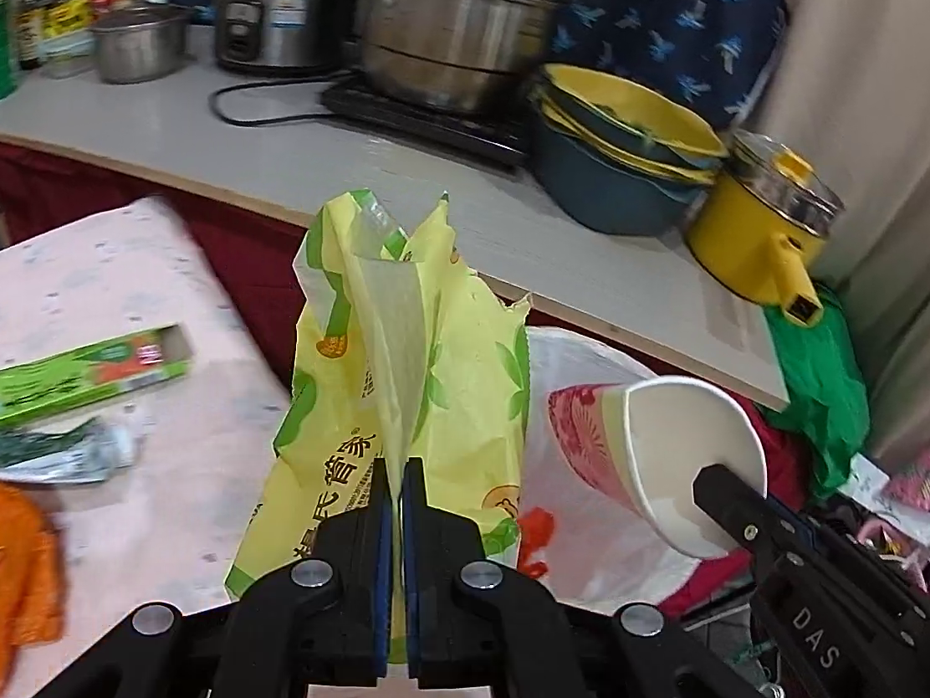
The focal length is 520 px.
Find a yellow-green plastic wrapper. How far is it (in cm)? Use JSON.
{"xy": [407, 351], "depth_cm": 12.7}
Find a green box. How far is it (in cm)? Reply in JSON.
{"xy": [101, 371], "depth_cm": 31.9}
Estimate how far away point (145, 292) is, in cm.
40.5
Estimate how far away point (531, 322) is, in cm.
46.3
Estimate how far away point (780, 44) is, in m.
0.524
